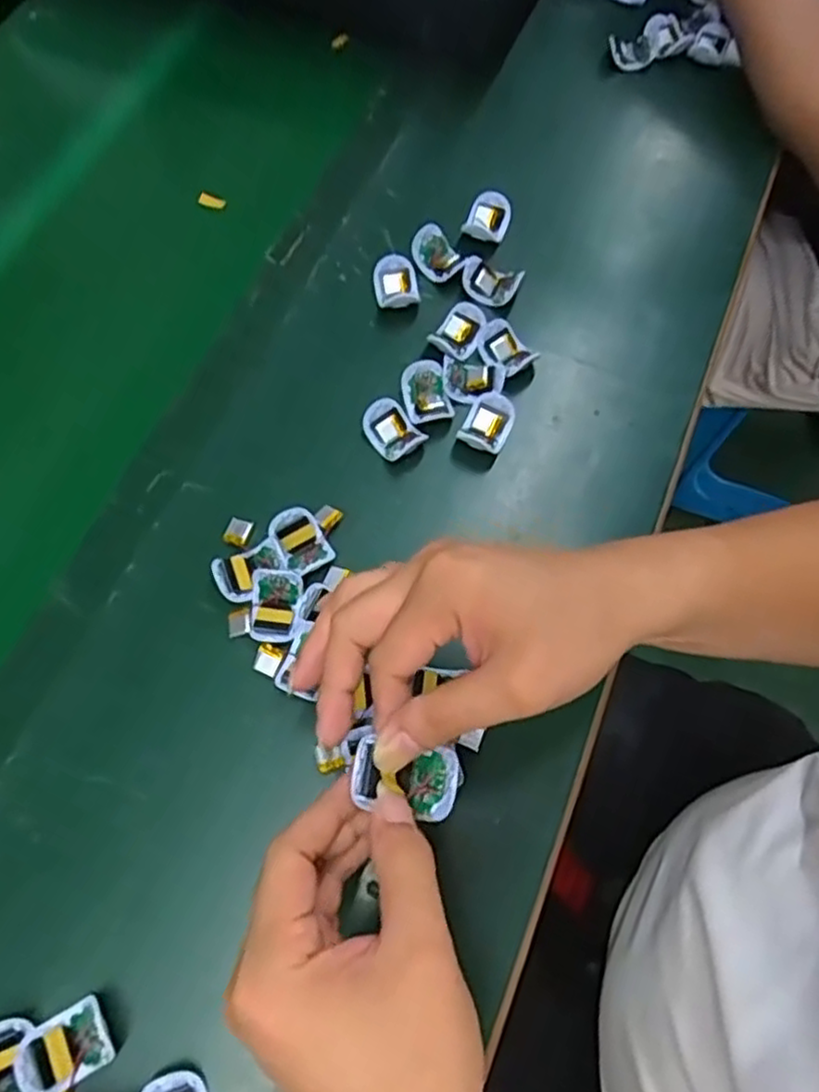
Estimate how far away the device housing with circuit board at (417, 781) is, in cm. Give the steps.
Opposite edges: (349, 770), (459, 789)
Actual size ≈ 4.6 cm
Size in the image = √((459 - 349)² + (789 - 770)²) = 112 px
Focal length ≈ 720 px
Depth = focal length · actual size / size in the image = 720 · 4.6 / 112 = 29.6 cm
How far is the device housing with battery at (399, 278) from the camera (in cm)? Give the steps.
Opposite edges: (395, 253), (395, 310)
Actual size ≈ 4.2 cm
Size in the image = 310 - 253 = 57 px
Depth = focal length · actual size / size in the image = 720 · 4.2 / 57 = 53.1 cm
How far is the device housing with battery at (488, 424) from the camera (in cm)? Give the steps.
Opposite edges: (503, 395), (474, 450)
Actual size ≈ 4.2 cm
Size in the image = √((503 - 474)² + (450 - 395)²) = 62 px
Depth = focal length · actual size / size in the image = 720 · 4.2 / 62 = 48.8 cm
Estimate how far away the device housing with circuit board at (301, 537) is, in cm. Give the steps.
Opposite edges: (282, 510), (317, 570)
Actual size ≈ 4.3 cm
Size in the image = √((317 - 282)² + (570 - 510)²) = 69 px
Depth = focal length · actual size / size in the image = 720 · 4.3 / 69 = 44.9 cm
